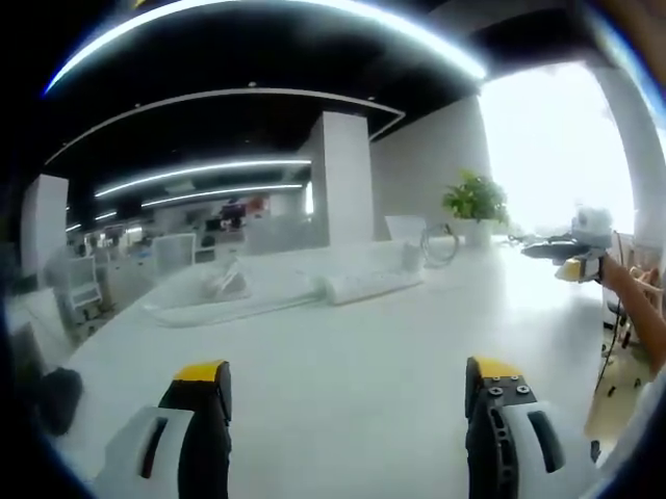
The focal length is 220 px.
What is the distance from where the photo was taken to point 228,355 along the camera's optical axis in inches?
7.66

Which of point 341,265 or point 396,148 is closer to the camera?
point 341,265

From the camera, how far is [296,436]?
0.340 feet

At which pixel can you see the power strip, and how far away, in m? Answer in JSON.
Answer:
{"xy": [365, 284], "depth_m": 0.343}

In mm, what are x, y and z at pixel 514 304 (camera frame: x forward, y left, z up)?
(251, -259, -65)

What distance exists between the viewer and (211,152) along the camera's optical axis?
336.9 cm

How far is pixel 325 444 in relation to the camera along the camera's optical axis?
9.8 centimetres

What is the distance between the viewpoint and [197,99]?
179.6 cm

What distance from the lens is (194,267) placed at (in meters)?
0.78

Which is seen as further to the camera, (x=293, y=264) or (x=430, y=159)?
(x=430, y=159)

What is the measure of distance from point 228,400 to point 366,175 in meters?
3.53

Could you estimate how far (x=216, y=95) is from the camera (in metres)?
1.72

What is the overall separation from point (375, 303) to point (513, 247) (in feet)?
2.64

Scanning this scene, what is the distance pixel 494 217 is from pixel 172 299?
3.771 feet

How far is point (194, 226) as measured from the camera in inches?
145.75

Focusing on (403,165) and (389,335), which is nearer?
(389,335)

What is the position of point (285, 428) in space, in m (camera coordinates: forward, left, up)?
(0.109, 0.036, -0.109)

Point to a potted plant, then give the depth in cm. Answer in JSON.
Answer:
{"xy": [477, 203], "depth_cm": 79.7}

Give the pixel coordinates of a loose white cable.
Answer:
[440,262]

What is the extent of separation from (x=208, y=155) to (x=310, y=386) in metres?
4.75
